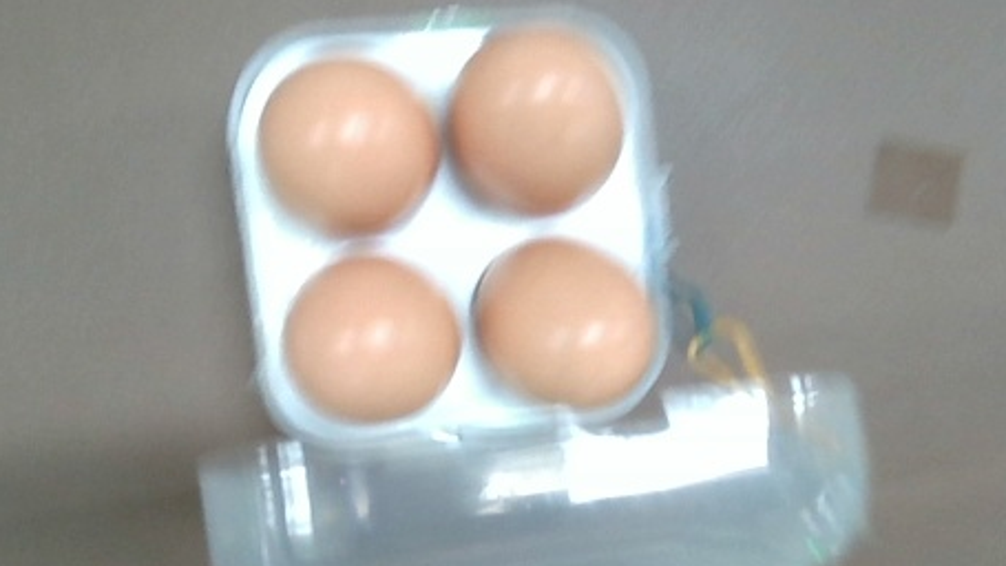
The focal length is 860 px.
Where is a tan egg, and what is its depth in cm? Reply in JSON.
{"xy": [346, 138], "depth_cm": 18.3}
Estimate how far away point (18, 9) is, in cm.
22.0
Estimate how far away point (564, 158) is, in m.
0.186
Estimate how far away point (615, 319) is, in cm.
18.5
